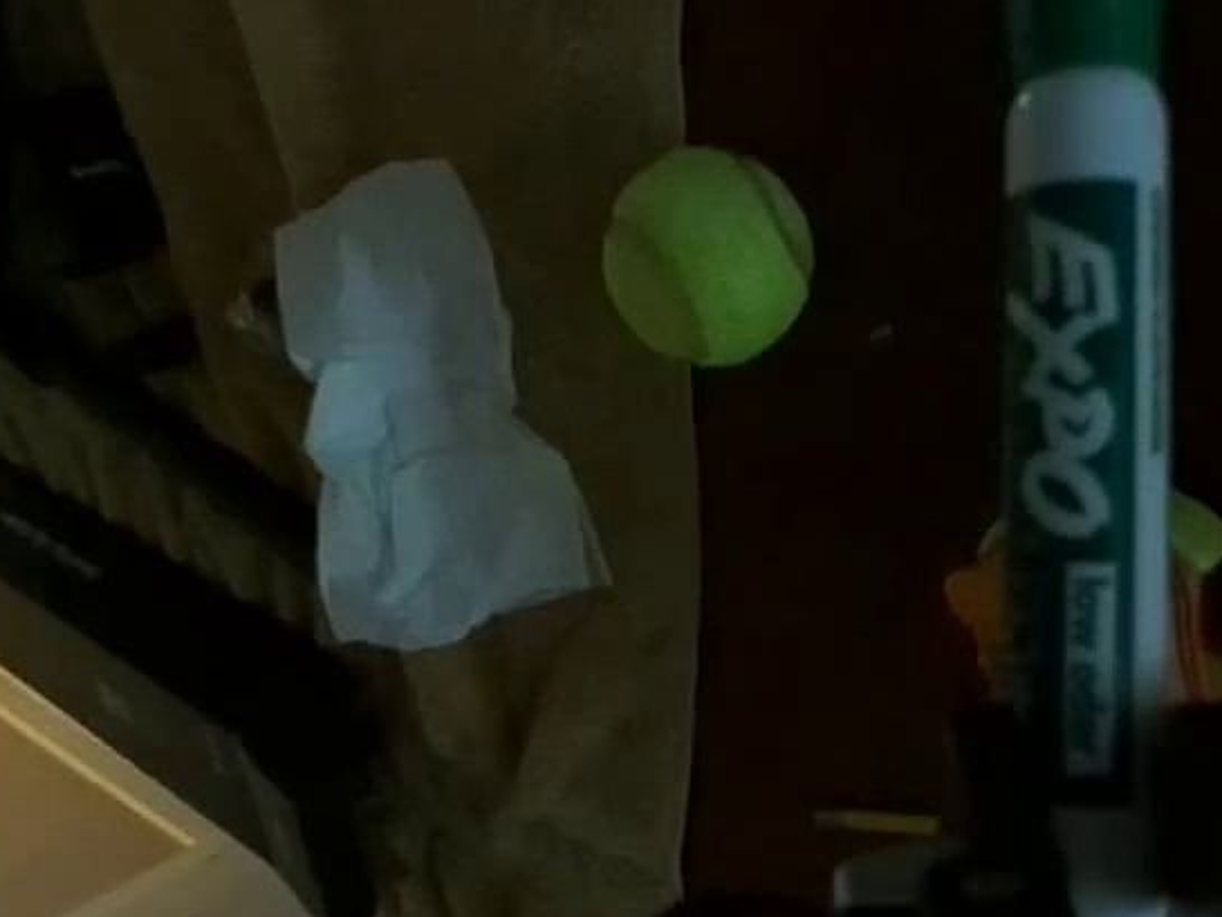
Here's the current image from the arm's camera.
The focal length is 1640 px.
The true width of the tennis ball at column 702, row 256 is 59 mm.
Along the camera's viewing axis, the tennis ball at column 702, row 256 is 464 mm out.
